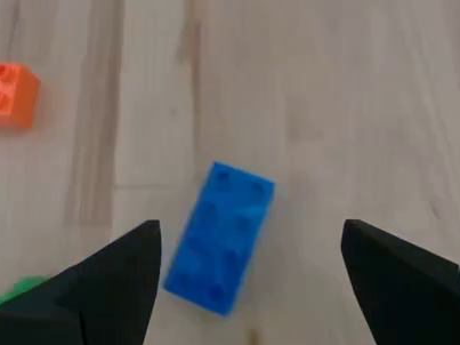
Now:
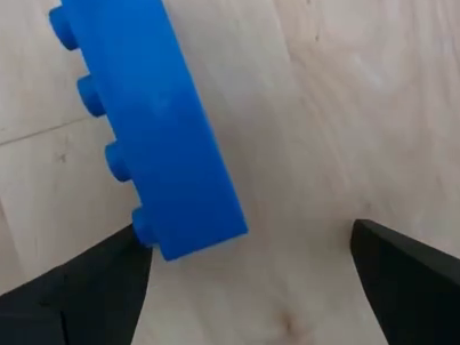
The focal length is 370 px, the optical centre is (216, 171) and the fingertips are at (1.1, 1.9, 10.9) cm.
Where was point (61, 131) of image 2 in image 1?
[163, 188]
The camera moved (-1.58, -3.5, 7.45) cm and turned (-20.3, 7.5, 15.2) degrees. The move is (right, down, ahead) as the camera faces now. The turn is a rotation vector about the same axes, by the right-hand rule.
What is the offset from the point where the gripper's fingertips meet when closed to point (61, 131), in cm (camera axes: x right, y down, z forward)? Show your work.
In image 1: (163, 188)
Lens distortion: small
With the camera's turn undone = (163, 188) rotated by (20.3, -7.5, -15.2) degrees = (98, 75)
Shift in y = 75 - 131 = -56 px
Pixels from centre = 75 - 171 = -96 px
Depth = (focal length * move down - pixels from centre * move ahead) / shift = (370 * (-3.5) - (-96) * 7.45) / (-56) = (-1295 - (-715.2)) / (-56) = -579.8 / (-56) = 10.4 cm
Right of the camera = (x - centre x) * depth / focal length = (61 - 216) * 10.4 / 370 = -4.4 cm
Down from the camera = (y - centre y) * depth / focal length = (131 - 171) * 10.4 / 370 = -1.1 cm
Offset = (right, down, depth) - fingertips = (-4.4, -1.1, 10.4) - (1.1, 1.9, 10.9) = (-5.5, -3.0, -0.5) cm
Between the fingers? no
